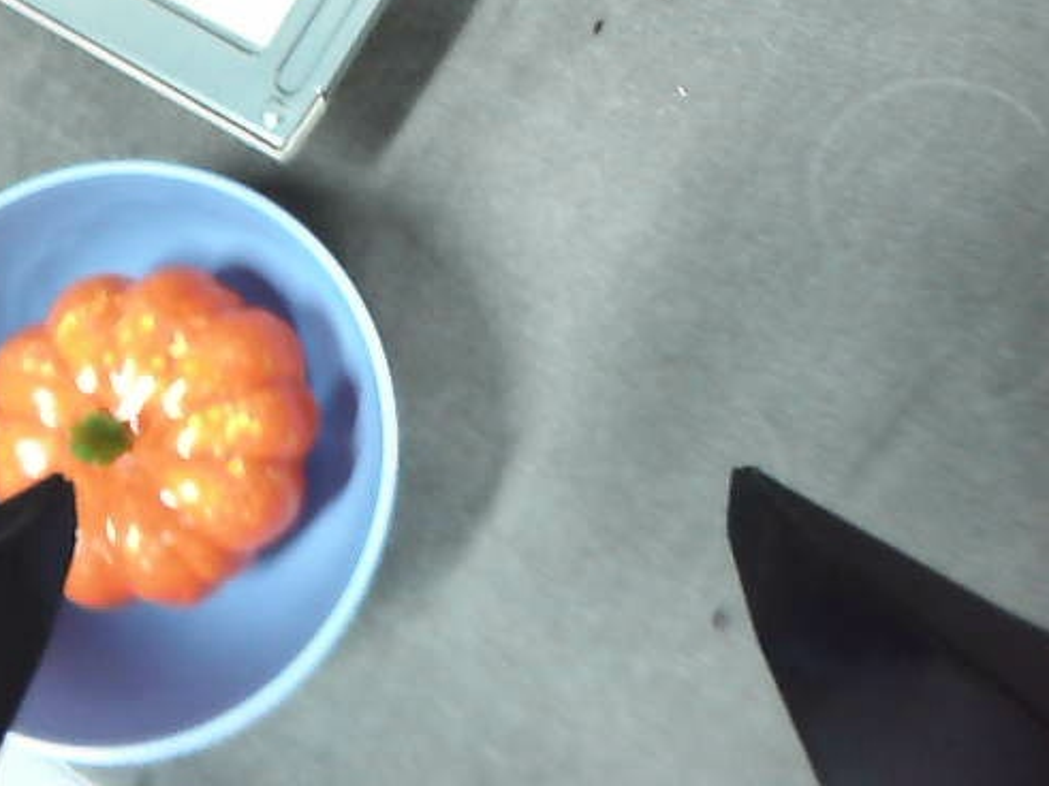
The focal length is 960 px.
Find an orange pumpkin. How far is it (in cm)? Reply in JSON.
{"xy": [157, 389], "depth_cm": 22.4}
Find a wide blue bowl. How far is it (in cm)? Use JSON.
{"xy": [137, 684], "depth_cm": 23.4}
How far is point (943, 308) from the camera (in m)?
0.26
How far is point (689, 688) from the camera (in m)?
0.25
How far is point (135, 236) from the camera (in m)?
0.27
